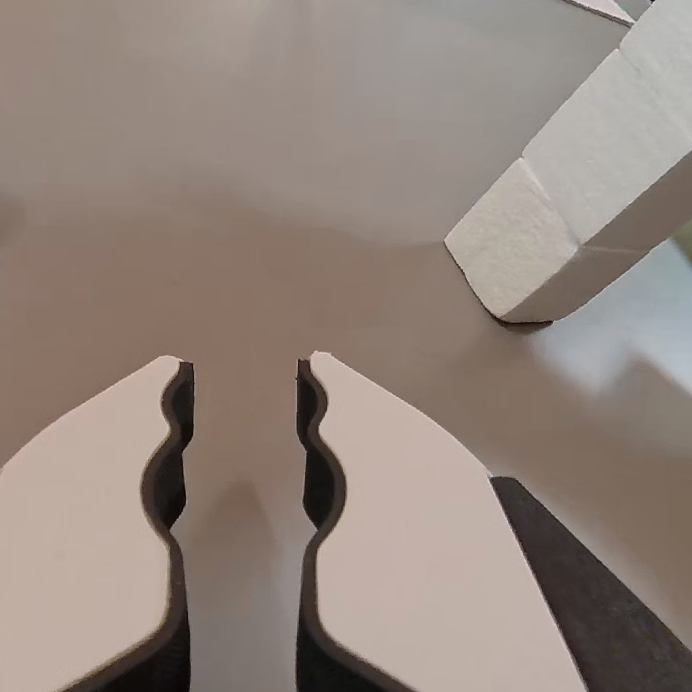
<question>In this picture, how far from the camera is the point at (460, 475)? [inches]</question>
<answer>3.8 inches.</answer>
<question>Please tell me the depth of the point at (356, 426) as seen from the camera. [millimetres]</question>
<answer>It's roughly 104 millimetres from the lens.</answer>
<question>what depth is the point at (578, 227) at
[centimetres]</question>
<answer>Approximately 27.3 centimetres.</answer>
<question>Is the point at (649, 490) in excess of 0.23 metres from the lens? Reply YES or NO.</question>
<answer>YES.</answer>
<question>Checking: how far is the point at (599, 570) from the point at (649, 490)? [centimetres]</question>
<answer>It's about 23.1 centimetres.</answer>
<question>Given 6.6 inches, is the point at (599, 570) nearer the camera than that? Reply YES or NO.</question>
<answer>YES.</answer>
